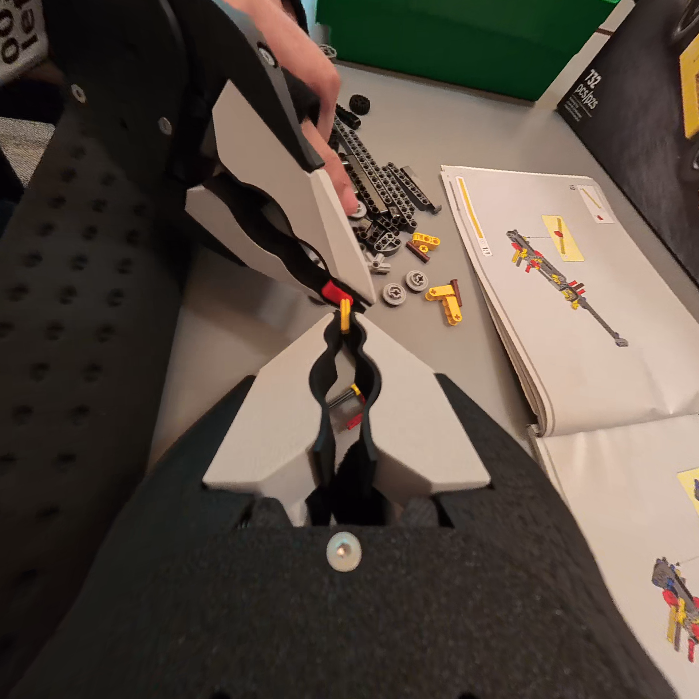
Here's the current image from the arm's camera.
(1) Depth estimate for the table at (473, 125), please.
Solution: 329 mm
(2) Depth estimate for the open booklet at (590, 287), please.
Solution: 264 mm
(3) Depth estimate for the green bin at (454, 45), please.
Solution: 312 mm
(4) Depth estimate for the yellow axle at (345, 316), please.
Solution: 134 mm
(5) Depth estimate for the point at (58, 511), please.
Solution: 128 mm
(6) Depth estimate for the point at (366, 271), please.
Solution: 144 mm
